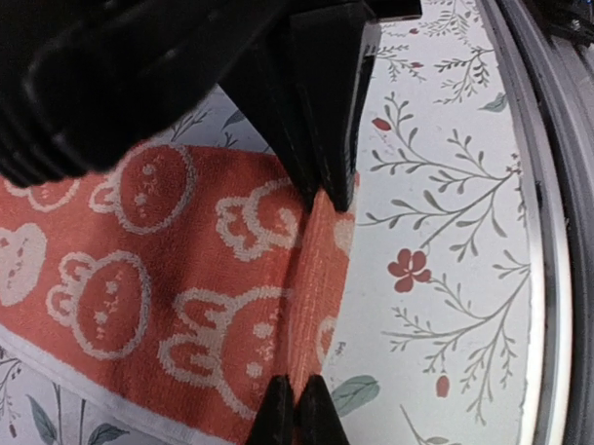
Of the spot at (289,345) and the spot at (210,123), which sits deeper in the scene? The spot at (210,123).
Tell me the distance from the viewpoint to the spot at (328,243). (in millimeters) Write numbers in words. One hundred twenty-three millimetres.
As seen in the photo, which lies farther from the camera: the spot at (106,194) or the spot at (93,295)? The spot at (106,194).
